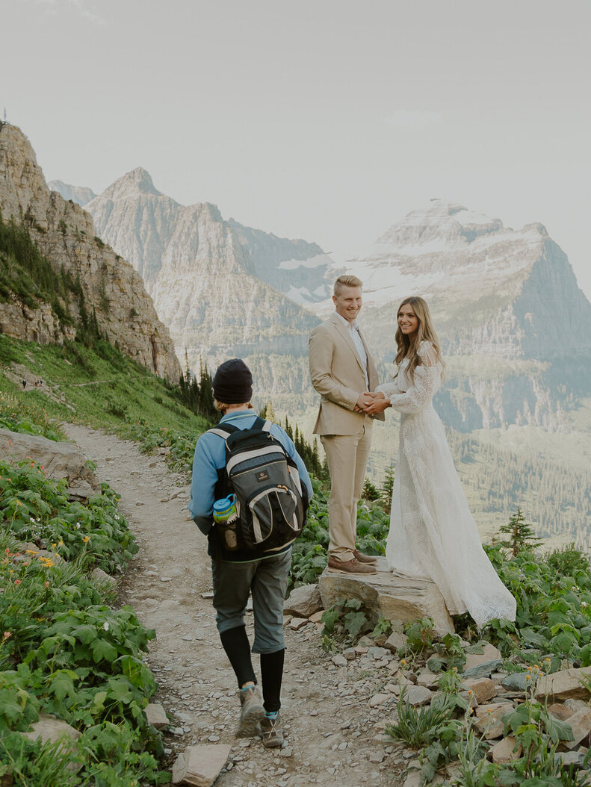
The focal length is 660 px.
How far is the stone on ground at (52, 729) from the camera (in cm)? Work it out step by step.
Edge pixels: (24, 736), (80, 735)
Actual size ≈ 33.6 cm
Size in pixels = √((80 − 24)² + (736 − 735)²) = 56 px
Distance = focal length × actual size ÷ size in pixels = 660 × 33.6 ÷ 56 = 396.0 cm
